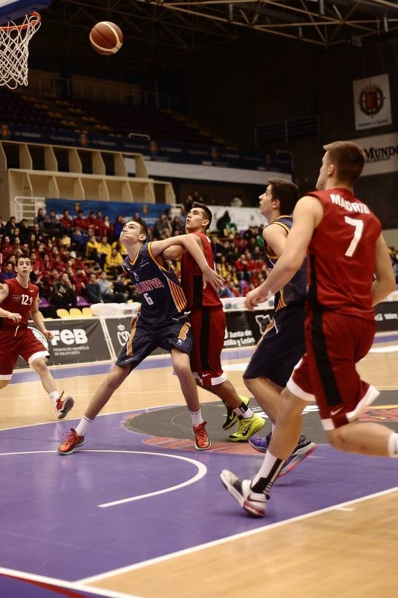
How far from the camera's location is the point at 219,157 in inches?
1350

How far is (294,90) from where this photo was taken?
1441 inches

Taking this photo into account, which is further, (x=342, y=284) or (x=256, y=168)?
(x=256, y=168)

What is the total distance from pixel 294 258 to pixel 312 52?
34.0 m

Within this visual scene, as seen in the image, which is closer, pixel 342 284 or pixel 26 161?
pixel 342 284

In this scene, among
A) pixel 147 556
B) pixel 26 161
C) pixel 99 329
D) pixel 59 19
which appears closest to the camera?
pixel 147 556

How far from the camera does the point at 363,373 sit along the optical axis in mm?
12508

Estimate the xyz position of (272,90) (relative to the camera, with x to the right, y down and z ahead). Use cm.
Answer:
(349, -989, 3741)

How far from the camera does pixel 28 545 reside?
399 cm

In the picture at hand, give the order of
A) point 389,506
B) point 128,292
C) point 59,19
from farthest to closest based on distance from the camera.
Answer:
point 59,19 > point 128,292 > point 389,506

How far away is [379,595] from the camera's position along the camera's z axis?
10.1ft

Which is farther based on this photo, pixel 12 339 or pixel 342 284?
pixel 12 339

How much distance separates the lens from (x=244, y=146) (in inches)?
1519

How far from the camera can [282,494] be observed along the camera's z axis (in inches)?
194

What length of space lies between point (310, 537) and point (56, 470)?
264cm

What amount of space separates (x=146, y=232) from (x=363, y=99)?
95.3 ft

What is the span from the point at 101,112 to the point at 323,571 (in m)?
32.6

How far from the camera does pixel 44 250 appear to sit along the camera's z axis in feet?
69.7

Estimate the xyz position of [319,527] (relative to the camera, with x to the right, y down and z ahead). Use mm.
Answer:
(627, 1188, 4102)

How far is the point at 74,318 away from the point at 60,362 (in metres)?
1.00

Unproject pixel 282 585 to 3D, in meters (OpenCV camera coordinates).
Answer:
(0.34, 1.18, 3.26)

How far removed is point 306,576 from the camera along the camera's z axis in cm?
335

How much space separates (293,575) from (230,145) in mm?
36035
